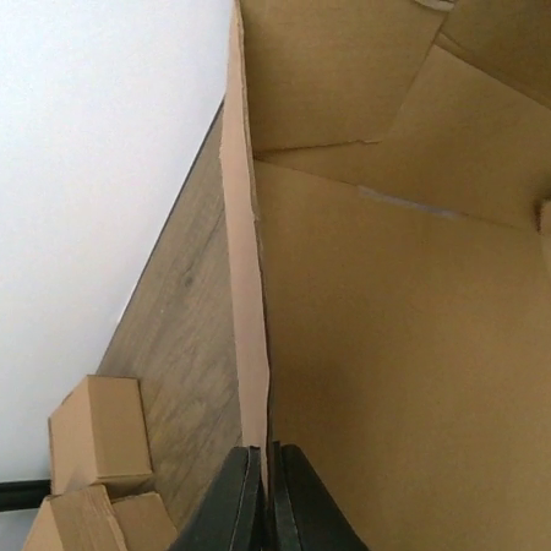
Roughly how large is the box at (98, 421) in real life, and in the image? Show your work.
Real size ≈ 10.9 cm
Endpoints: (97, 377), (101, 482)
Size in pixels = sqrt((101 - 97)^2 + (482 - 377)^2) = 105 px
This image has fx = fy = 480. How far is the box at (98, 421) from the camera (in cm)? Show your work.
Distance from the camera = focal length * real size / size in pixels = 480 * 10.9 / 105 = 49.8 cm
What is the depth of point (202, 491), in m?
0.433
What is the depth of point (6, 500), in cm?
67.3
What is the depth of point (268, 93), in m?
0.134
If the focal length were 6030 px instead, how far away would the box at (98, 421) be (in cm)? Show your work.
Distance from the camera = focal length * real size / size in pixels = 6030 * 10.9 / 105 = 626.0 cm
